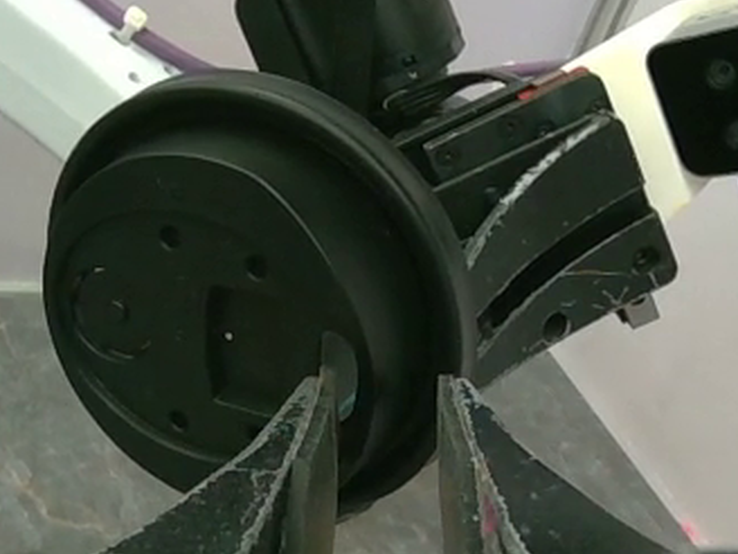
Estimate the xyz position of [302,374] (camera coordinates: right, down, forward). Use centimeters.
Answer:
(-1.1, 1.6, 14.7)

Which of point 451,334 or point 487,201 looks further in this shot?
point 487,201

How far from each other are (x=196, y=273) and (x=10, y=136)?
755mm

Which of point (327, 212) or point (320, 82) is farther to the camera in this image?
point (320, 82)

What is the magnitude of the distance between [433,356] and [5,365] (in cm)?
68.3

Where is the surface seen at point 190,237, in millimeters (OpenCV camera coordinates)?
(-29, -6, 143)

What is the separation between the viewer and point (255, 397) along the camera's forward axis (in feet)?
0.505

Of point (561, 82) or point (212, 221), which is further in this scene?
point (561, 82)

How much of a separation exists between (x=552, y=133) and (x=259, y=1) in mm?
130

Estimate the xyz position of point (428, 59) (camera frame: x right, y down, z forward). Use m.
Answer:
(0.020, -0.073, 0.297)

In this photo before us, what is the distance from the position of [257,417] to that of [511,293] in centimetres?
8.6

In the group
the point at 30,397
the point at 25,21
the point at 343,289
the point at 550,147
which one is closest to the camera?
the point at 343,289

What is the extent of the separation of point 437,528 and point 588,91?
0.578 m

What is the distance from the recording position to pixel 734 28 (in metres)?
0.220

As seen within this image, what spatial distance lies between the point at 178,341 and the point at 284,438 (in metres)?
0.043

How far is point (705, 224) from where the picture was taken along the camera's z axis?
2.774ft

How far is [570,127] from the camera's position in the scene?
0.733 feet

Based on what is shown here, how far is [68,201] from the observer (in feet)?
0.498

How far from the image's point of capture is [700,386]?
2.768ft

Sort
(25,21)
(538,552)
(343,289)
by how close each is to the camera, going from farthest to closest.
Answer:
(25,21), (343,289), (538,552)

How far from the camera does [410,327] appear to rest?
0.483 ft

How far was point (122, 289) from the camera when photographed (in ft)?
0.505

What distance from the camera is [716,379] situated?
2.706ft
